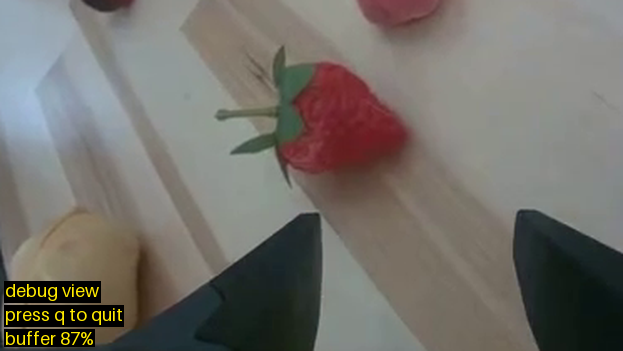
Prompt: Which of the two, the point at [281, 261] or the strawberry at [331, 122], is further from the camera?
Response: The strawberry at [331, 122].

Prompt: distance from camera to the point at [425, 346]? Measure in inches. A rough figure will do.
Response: Approx. 5 in.

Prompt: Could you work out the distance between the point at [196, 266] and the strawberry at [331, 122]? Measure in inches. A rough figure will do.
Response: Approx. 3 in.

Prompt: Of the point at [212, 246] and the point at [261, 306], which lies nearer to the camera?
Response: The point at [261, 306].

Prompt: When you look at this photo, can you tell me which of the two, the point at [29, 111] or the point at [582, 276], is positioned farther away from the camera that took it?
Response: The point at [29, 111].

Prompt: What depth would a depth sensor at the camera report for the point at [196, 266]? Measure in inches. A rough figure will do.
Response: Approx. 8 in.

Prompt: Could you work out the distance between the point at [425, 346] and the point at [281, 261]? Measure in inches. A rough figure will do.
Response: Approx. 3 in.

